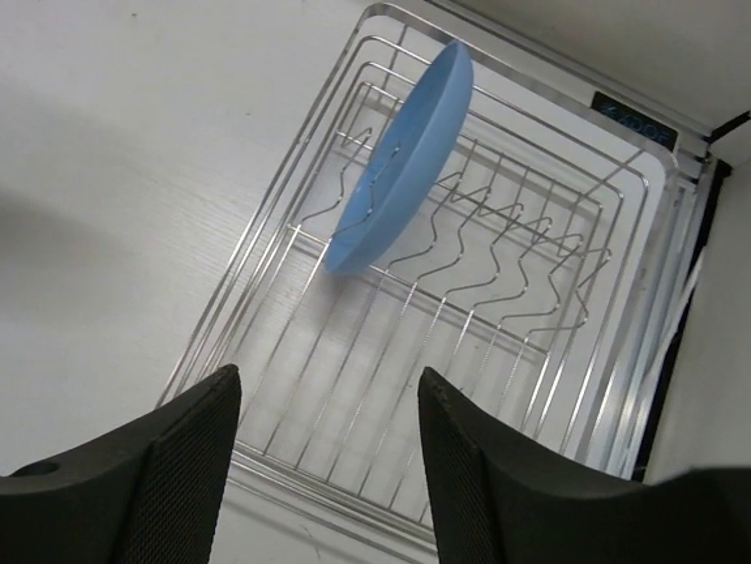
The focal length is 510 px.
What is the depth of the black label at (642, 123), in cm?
60.4
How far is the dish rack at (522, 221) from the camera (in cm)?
51.4
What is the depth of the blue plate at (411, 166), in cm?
34.2
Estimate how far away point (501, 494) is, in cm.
6.9
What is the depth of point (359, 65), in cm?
53.3
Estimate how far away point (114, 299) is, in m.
0.463
